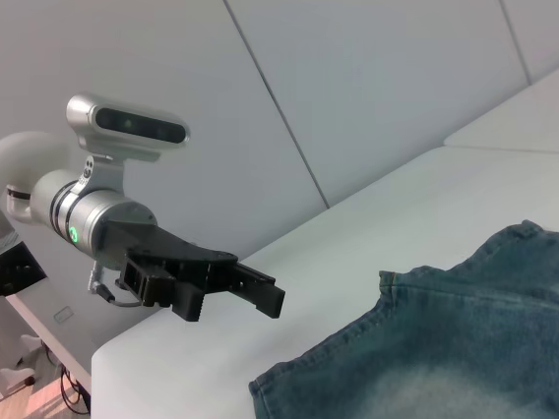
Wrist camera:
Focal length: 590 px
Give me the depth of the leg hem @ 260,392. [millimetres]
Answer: The camera is separated from the leg hem @ 260,392 by 501 millimetres.
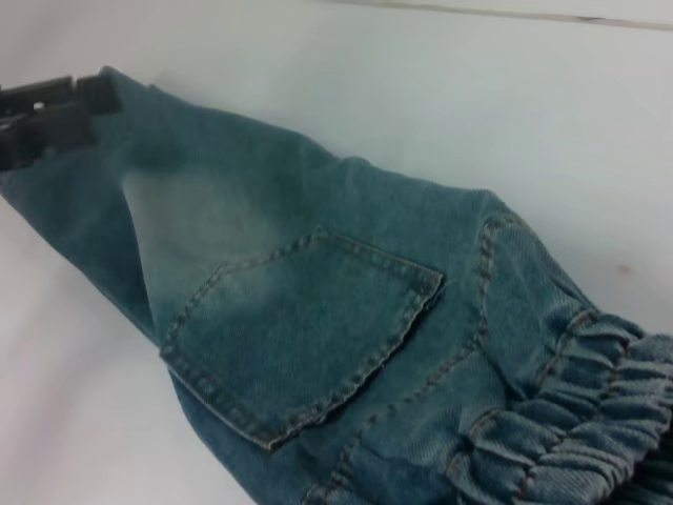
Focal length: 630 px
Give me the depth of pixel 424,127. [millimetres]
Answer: The camera is separated from pixel 424,127 by 390 millimetres.
